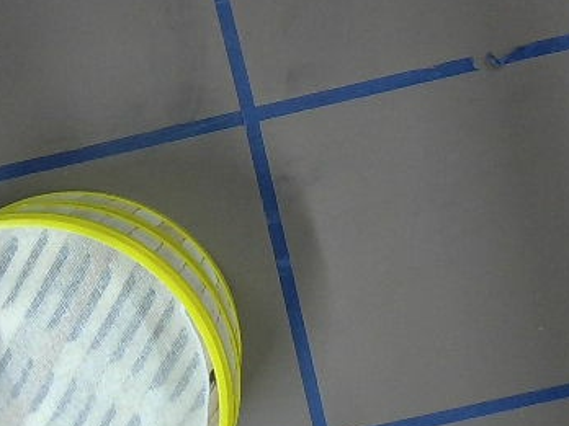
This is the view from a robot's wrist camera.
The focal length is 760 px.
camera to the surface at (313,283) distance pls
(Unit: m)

0.525 metres

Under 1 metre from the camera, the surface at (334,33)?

yes

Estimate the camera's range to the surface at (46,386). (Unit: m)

0.445 metres

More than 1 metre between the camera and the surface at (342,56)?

no

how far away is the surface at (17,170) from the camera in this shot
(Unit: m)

0.514 metres

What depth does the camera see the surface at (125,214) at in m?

0.458 metres

